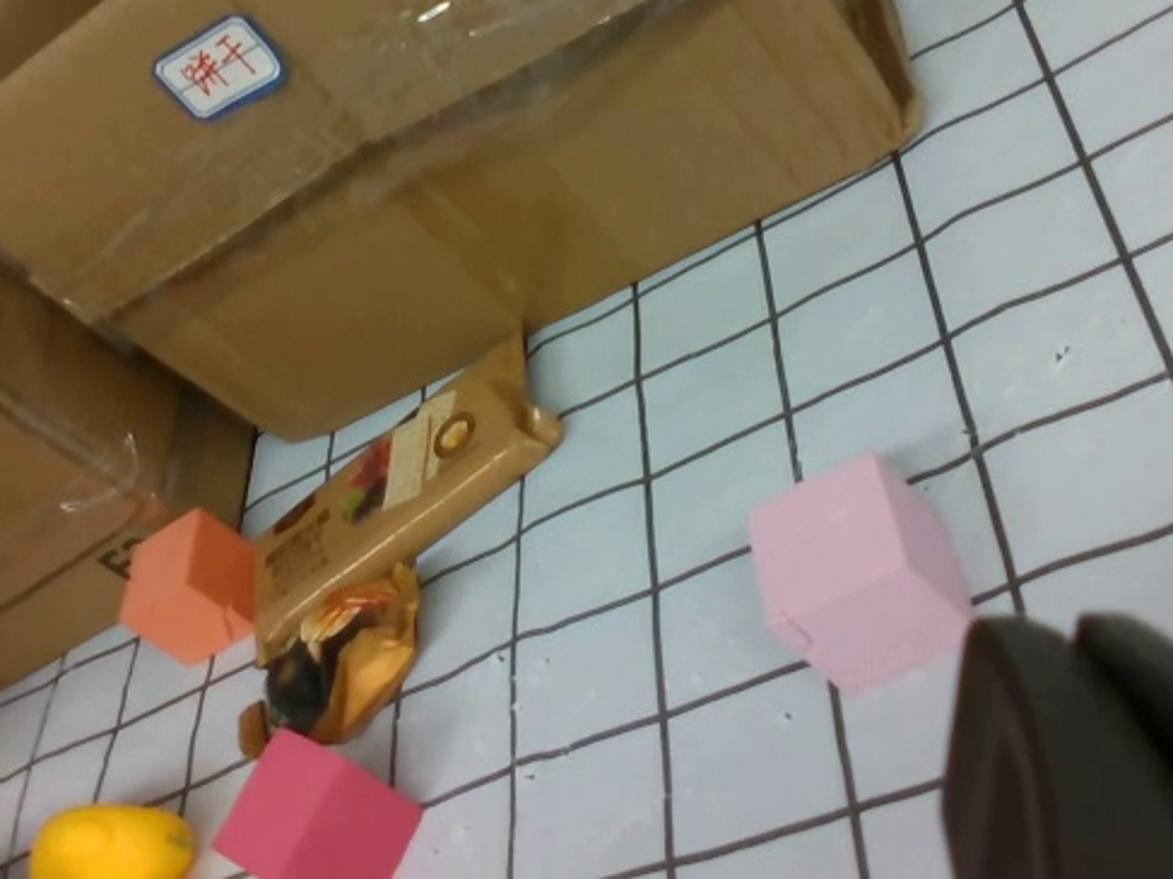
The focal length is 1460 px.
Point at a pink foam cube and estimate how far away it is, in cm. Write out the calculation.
Pixel: (856, 569)
Edges: (814, 479), (901, 675)
Span in the image = √((901 - 814)² + (675 - 479)²) = 214 px
Real span ≈ 5.0 cm
Distance = focal length · real span / span in the image = 1460 · 5.0 / 214 = 34.1 cm
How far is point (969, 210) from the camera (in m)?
0.423
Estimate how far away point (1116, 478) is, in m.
0.345
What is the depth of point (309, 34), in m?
0.415
